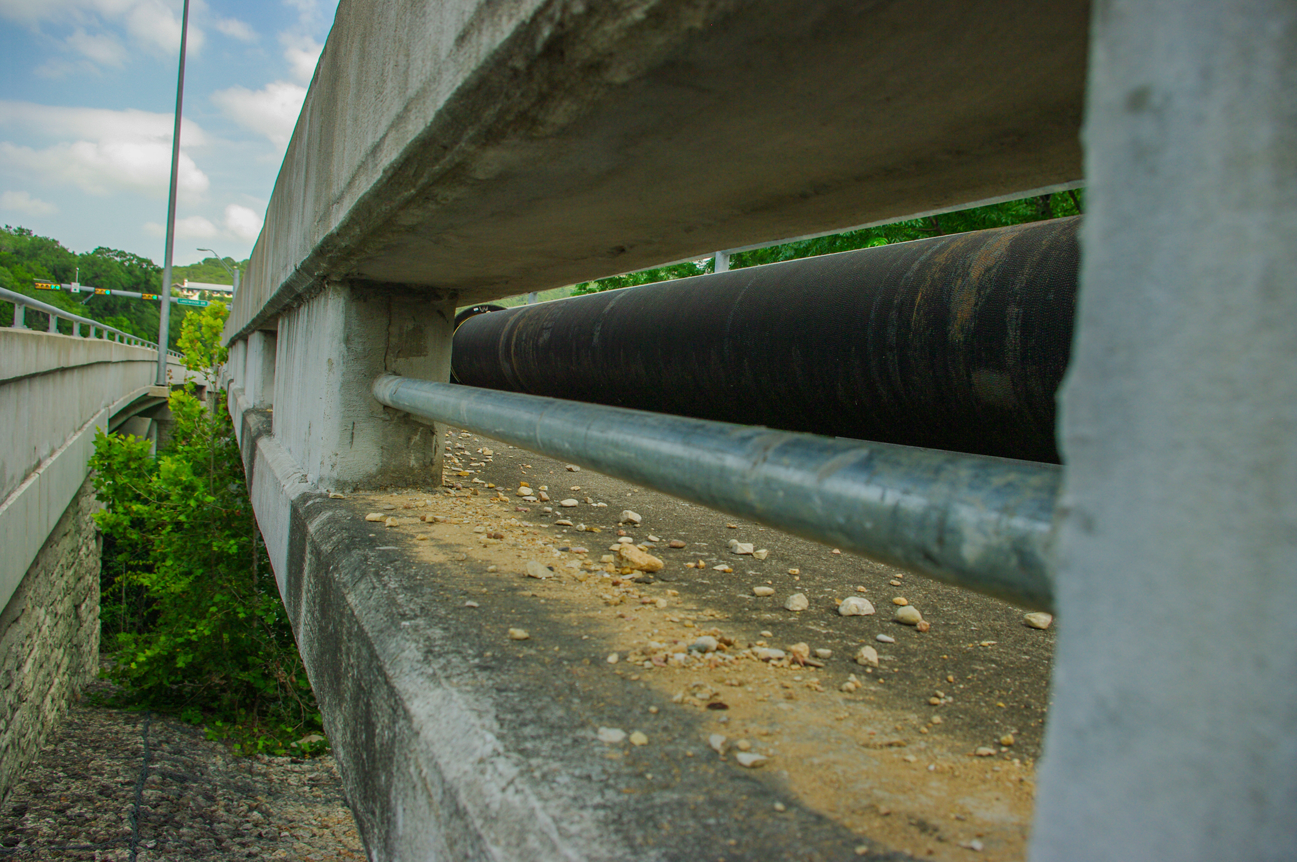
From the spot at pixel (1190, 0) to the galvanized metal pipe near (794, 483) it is 21.8 inches.
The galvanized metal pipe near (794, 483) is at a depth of 37.6 inches.
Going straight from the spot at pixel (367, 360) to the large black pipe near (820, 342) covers 48.0 inches.
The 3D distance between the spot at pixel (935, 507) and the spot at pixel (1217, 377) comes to 10.6 inches.
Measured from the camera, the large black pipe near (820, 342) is 62.9 inches away.
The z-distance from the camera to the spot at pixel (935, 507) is 34.2 inches.
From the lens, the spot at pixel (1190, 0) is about 27.8 inches away.
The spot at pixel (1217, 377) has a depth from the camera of 27.5 inches.
